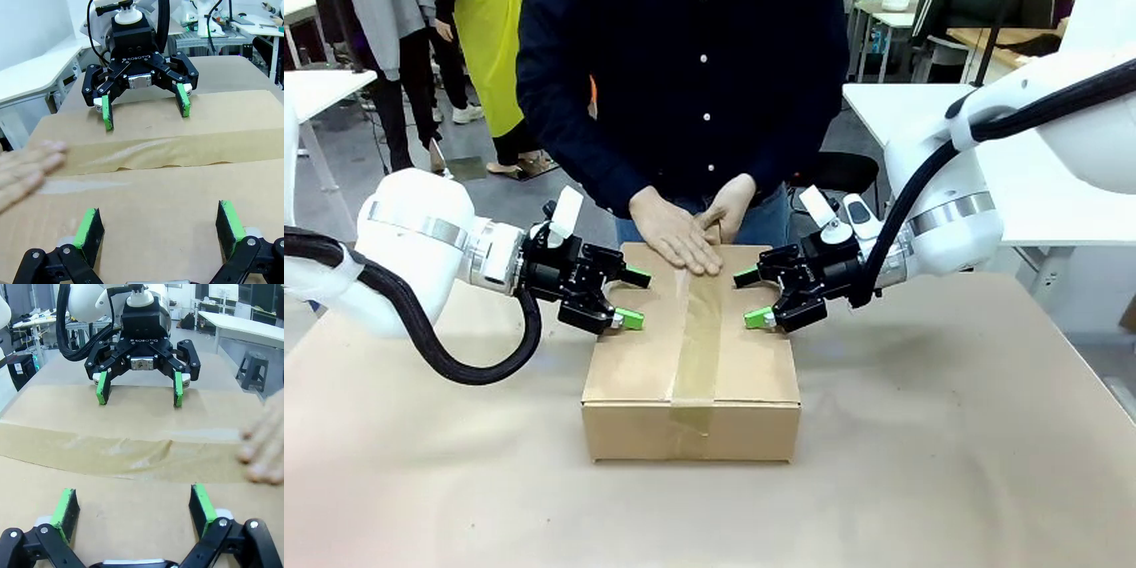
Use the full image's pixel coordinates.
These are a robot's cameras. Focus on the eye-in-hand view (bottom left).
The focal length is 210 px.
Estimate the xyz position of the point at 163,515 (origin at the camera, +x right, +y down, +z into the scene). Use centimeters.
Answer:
(1.7, 6.6, 15.1)

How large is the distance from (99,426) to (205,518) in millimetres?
157

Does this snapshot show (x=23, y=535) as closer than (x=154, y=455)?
Yes

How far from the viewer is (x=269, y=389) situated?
7.548 feet

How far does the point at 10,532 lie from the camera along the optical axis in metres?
0.083

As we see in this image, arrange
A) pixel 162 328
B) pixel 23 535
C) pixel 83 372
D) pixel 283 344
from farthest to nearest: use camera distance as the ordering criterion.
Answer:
pixel 283 344, pixel 83 372, pixel 162 328, pixel 23 535

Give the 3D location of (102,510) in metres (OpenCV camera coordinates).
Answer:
(-0.029, 0.065, 0.152)

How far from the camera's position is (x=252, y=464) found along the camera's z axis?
0.185 metres

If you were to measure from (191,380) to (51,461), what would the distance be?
0.648ft

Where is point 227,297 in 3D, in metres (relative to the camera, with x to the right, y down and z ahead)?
(1.801, -2.619, 3.610)

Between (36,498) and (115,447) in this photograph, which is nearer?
(36,498)

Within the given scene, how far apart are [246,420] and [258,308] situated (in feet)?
20.760

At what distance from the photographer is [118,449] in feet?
0.669

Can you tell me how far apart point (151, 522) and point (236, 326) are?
144.3 centimetres

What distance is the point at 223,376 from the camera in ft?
1.869

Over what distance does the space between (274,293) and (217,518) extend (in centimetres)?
689.1

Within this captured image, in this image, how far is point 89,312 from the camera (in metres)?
0.334

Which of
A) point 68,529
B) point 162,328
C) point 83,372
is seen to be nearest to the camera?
point 68,529

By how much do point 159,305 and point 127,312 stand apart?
48 mm

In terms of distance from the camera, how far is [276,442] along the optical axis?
17.8cm

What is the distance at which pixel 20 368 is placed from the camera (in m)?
1.691

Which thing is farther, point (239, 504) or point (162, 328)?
point (162, 328)

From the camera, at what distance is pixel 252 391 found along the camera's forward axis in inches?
88.22
